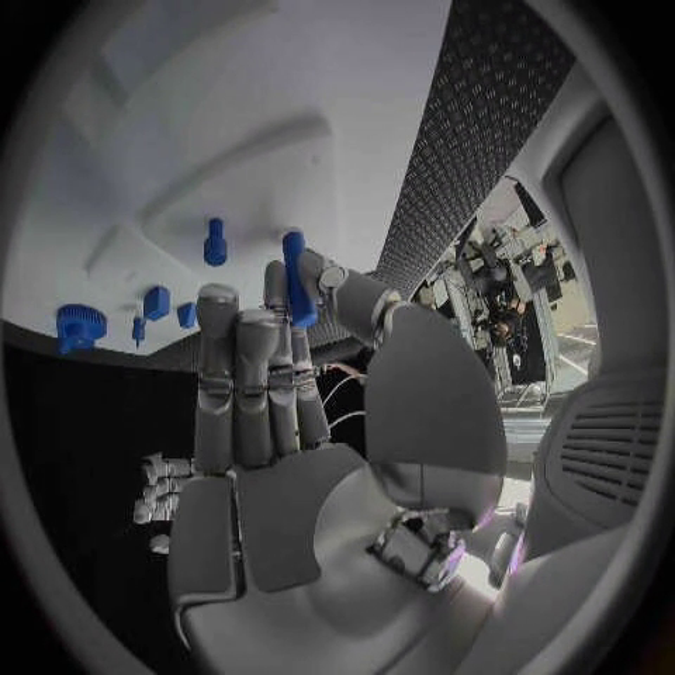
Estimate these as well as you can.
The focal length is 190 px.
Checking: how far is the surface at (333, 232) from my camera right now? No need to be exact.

About 14 centimetres from the camera.

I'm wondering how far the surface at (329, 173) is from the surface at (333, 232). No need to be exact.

Best guess: 5 centimetres.

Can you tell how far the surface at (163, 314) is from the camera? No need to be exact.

It's roughly 11 centimetres from the lens.

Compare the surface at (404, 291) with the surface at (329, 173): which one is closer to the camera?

I'd say the surface at (329, 173).

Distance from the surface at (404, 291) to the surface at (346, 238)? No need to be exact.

The distance is about 23 centimetres.

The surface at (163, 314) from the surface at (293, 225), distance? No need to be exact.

Around 12 centimetres.

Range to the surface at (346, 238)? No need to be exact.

It's 15 centimetres away.

